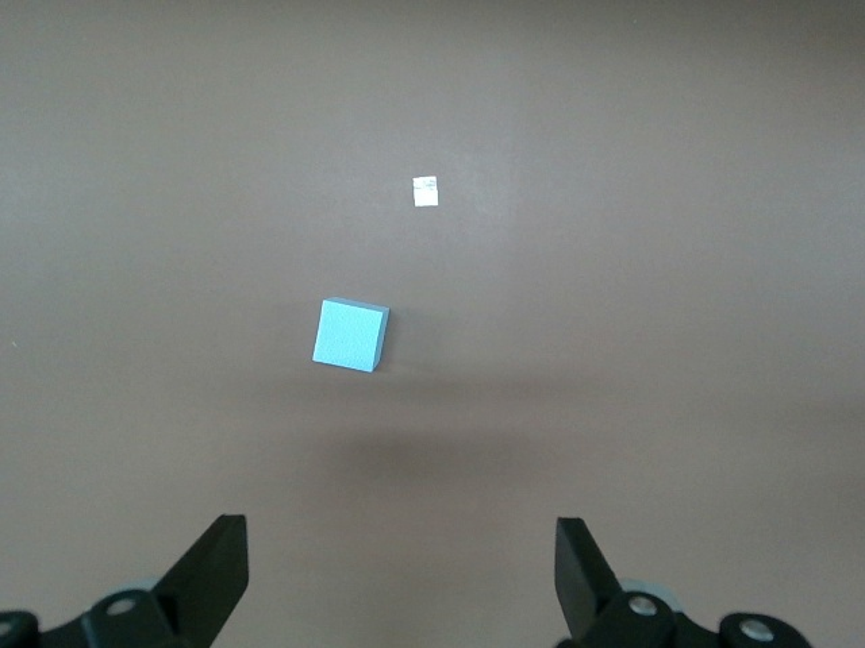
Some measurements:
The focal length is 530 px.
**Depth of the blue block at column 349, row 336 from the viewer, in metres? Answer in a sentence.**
From where the picture was taken, the blue block at column 349, row 336 is about 0.511 metres away.

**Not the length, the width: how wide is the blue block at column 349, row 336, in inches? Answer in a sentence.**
A grasp on the blue block at column 349, row 336 requires a jaw opening of about 2.6 inches.

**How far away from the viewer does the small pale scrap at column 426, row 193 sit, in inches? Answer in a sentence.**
The z-distance from the camera to the small pale scrap at column 426, row 193 is 21.7 inches.

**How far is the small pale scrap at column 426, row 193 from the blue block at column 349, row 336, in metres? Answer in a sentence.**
The vector from the small pale scrap at column 426, row 193 to the blue block at column 349, row 336 has a length of 0.172 metres.

